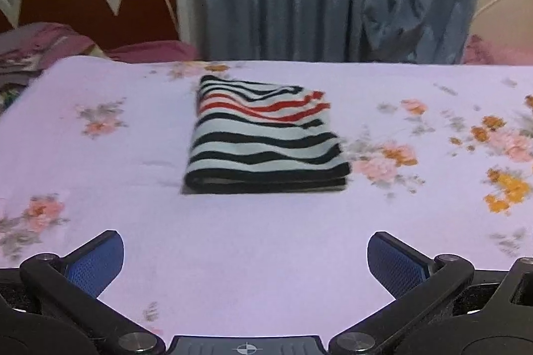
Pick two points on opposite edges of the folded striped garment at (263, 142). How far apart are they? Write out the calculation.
True size ≈ 22.8 cm
Opposite edges: (192, 133), (343, 152)
Apparent size = √((343 - 192)² + (152 - 133)²) = 152 px
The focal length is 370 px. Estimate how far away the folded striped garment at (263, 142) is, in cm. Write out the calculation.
Depth = focal length × true size / apparent size = 370 × 22.8 / 152 = 55.5 cm
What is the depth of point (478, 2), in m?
1.681
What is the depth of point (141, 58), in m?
1.731
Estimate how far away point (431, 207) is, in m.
0.435
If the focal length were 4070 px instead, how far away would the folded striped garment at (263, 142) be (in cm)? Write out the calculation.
Depth = focal length × true size / apparent size = 4070 × 22.8 / 152 = 610.5 cm
